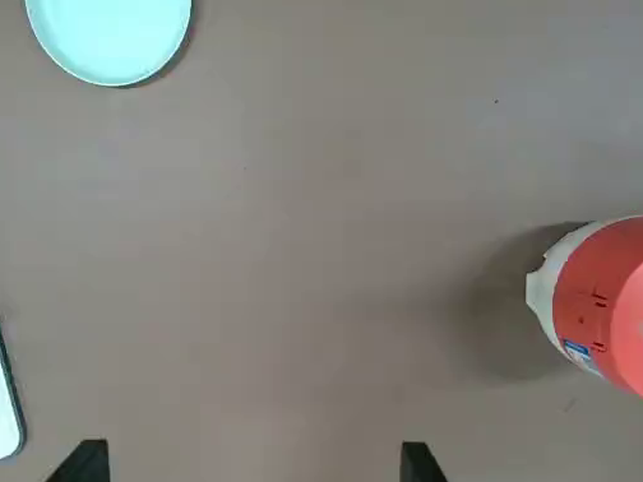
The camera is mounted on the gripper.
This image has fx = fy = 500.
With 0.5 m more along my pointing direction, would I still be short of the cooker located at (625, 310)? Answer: No
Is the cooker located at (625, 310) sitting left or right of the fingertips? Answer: Right
